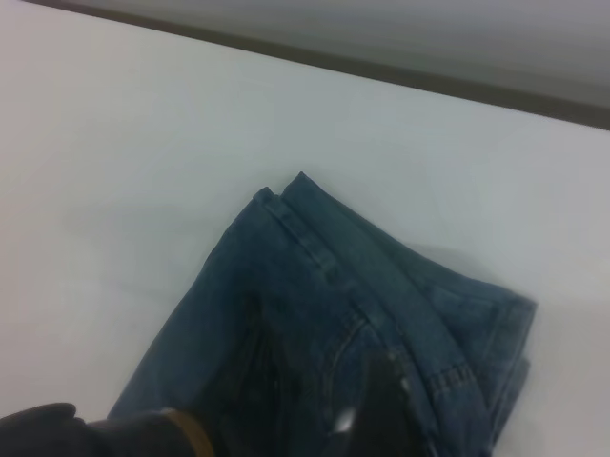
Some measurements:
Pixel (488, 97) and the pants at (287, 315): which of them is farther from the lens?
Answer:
Pixel (488, 97)
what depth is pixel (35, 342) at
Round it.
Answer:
20 inches
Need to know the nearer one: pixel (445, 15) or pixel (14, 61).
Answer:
Pixel (445, 15)
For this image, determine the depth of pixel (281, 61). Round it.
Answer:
20 inches
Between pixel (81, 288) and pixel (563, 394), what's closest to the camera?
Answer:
Pixel (563, 394)
